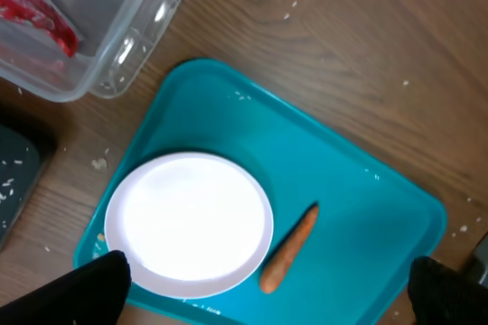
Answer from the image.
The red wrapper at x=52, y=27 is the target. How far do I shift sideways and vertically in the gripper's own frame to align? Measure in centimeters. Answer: To line the gripper up with the red wrapper at x=52, y=27 in its own frame, it should move 18 cm to the left and 7 cm up.
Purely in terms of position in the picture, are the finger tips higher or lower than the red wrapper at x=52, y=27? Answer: In the picture, the finger tips appear lower than the red wrapper at x=52, y=27.
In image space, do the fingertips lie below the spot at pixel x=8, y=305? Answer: No.
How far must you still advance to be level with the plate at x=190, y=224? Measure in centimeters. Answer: The forward offset of the plate at x=190, y=224 from the gripper's fingertips along the gripper's axis is 21 cm.
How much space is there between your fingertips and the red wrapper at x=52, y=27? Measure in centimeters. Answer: The red wrapper at x=52, y=27 sits 27 cm from the gripper's fingertips.
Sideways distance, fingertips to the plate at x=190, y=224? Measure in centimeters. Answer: The lateral move that lines the hand up with the plate at x=190, y=224 is 9 cm to the left.
